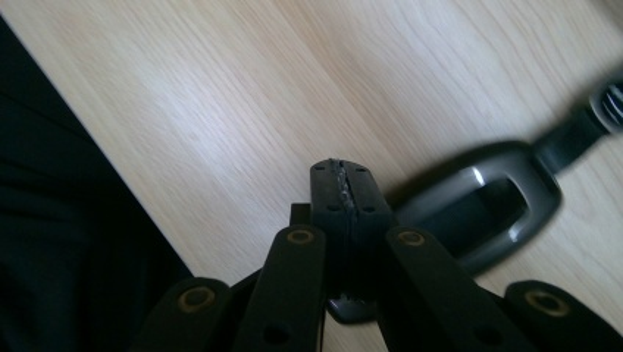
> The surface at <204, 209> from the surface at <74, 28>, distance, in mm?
A straight line from the surface at <204, 209> to the surface at <74, 28> would be 92 mm long.
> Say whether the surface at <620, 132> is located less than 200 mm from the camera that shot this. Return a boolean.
True
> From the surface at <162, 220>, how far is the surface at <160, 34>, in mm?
The surface at <160, 34> lies at a distance from the surface at <162, 220> of about 75 mm.
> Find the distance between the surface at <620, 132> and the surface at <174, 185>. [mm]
The Euclidean distance from the surface at <620, 132> to the surface at <174, 185> measures 165 mm.
